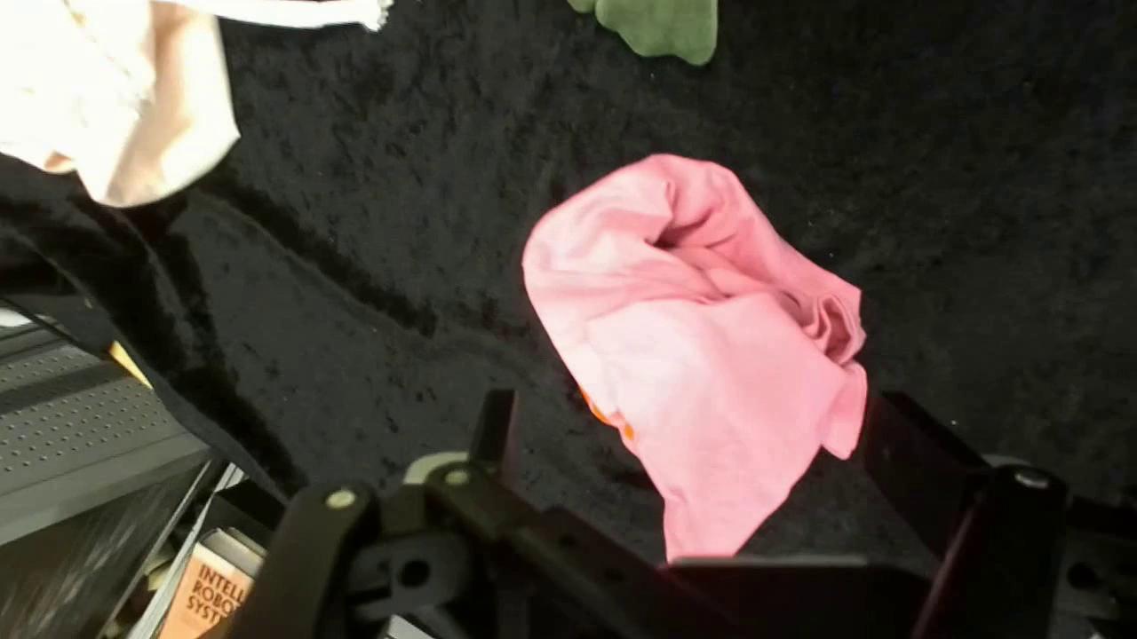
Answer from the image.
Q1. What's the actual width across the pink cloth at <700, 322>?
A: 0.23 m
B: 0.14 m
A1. B

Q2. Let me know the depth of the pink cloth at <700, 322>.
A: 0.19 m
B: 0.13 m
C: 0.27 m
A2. C

